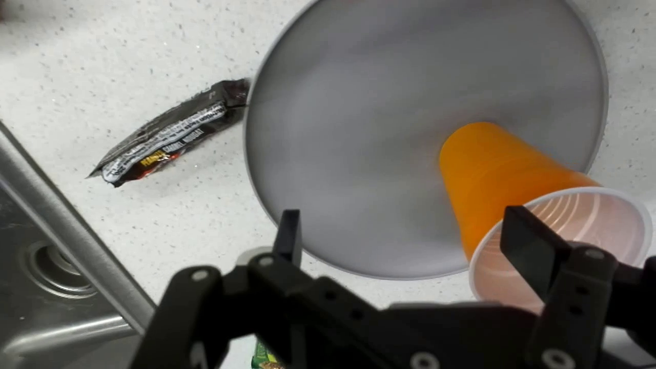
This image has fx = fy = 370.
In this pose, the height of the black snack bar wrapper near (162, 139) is 0.031 m.
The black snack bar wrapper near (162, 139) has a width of 0.030 m.
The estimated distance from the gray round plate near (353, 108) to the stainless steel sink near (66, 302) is 0.588 m.
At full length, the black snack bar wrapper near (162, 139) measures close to 0.130 m.
